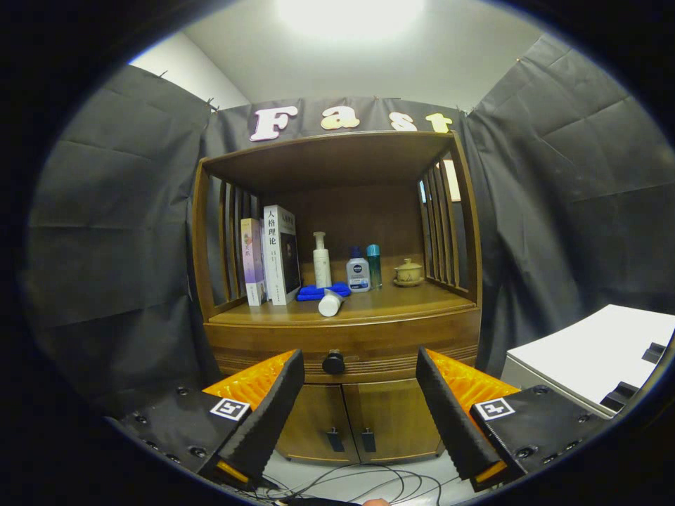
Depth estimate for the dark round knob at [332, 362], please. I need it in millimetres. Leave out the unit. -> 334
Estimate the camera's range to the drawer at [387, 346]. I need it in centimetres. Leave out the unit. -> 35.5
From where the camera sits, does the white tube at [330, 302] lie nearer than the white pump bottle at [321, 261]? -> yes
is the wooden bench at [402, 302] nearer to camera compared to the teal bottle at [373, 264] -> yes
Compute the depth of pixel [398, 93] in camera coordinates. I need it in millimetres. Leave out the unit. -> 1507
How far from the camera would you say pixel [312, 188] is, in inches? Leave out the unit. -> 28.4
